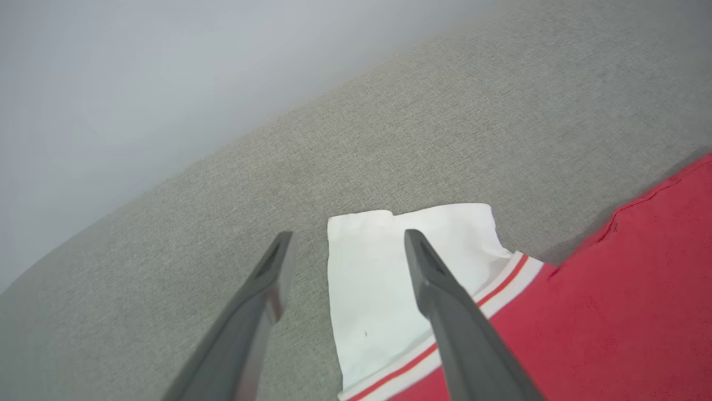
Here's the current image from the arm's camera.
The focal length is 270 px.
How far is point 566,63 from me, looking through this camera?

~258 mm.

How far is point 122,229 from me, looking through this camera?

~251 mm.

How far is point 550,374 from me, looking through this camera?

~169 mm.

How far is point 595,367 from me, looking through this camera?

~167 mm.

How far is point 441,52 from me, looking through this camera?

~287 mm.

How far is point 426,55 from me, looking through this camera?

~288 mm.

